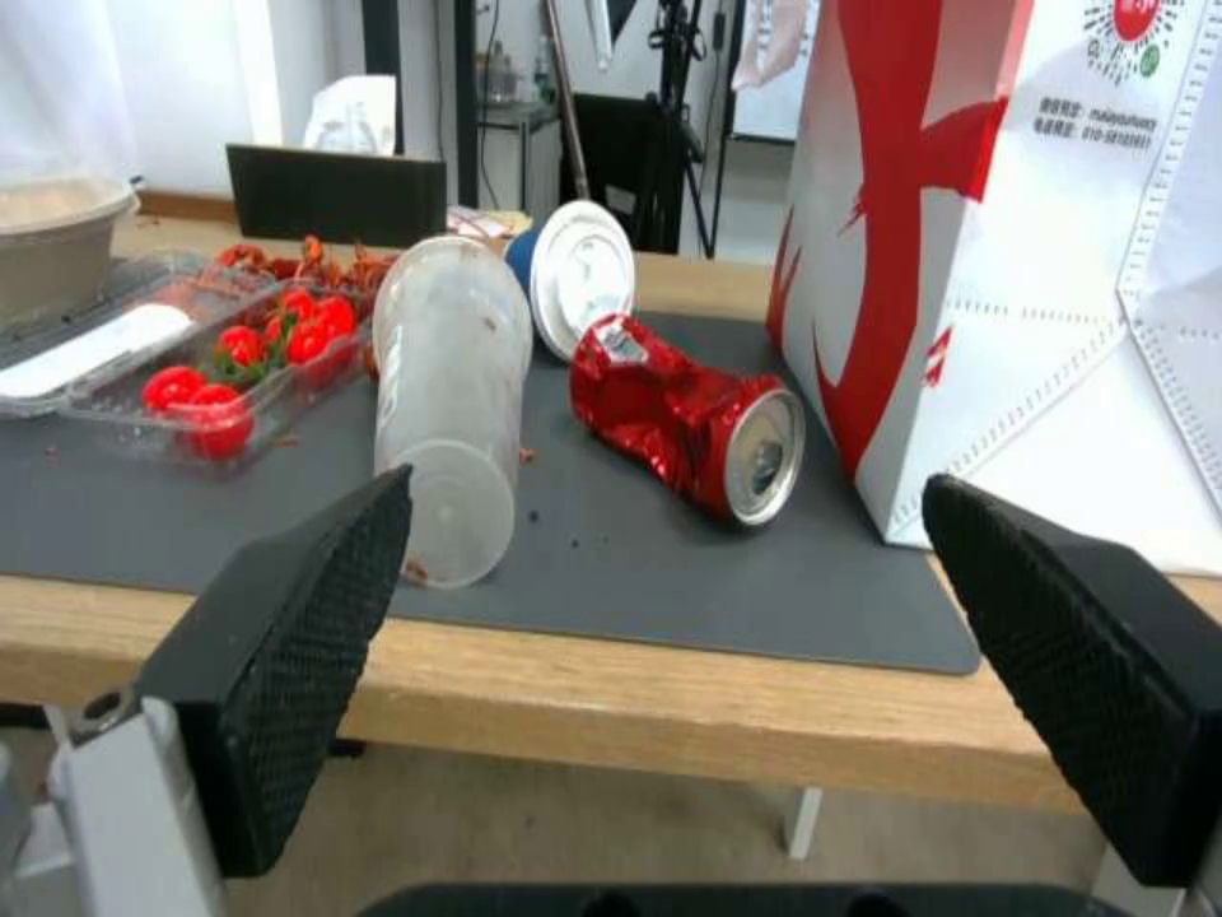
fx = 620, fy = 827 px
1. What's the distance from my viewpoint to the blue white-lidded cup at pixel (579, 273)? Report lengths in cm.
47 centimeters.
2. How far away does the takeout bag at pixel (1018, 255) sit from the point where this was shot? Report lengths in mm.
269 millimeters.
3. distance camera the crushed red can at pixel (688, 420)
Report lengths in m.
0.32 meters.
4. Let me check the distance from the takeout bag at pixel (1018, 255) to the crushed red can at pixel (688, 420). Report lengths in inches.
6 inches.
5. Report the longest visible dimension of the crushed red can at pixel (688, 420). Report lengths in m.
0.14 meters.
